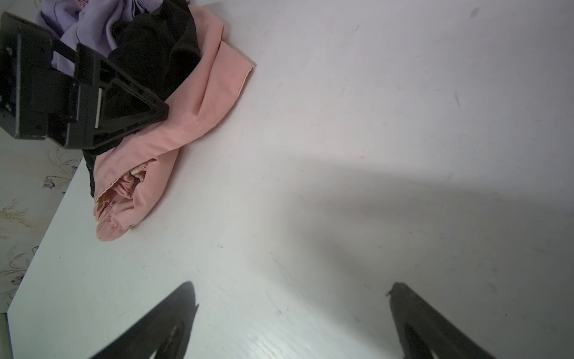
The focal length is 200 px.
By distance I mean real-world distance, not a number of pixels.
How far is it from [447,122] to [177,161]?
0.274 m

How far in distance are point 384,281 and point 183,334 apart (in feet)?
0.351

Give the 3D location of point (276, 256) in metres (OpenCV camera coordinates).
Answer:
(-0.010, 0.057, 0.156)

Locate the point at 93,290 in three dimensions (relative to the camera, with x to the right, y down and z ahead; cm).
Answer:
(-26.0, 13.9, 26.5)

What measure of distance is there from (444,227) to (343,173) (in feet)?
0.216

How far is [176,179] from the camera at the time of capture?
0.244 metres

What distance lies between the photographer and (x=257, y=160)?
19.3 cm

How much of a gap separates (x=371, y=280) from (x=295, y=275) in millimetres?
51

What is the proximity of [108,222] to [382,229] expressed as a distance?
286 millimetres

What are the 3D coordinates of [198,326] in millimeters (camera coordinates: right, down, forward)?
(-79, 119, 172)

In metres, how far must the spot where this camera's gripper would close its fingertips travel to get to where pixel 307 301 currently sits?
0.052

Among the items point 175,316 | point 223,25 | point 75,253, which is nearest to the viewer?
point 175,316

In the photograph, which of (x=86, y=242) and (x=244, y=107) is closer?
(x=244, y=107)

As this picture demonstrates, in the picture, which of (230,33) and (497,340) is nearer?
(497,340)

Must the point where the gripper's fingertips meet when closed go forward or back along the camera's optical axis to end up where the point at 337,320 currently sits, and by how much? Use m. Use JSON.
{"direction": "forward", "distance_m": 0.031}

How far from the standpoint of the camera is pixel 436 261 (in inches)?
4.37

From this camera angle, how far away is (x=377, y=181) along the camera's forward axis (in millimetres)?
137

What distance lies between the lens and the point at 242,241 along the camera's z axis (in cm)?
17.5

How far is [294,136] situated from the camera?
18.1 cm

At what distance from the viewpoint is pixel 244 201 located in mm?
187

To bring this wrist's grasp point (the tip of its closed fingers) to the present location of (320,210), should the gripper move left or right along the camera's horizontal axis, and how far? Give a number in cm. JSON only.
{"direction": "right", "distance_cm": 2.3}

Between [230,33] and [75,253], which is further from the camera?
[75,253]

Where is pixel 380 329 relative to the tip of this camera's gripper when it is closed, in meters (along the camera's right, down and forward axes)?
(0.052, 0.030, 0.020)

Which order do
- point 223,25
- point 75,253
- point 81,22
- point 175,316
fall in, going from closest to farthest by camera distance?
1. point 175,316
2. point 223,25
3. point 81,22
4. point 75,253

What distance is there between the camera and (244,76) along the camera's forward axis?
226mm

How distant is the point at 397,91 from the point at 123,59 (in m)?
0.322

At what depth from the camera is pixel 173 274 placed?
203mm
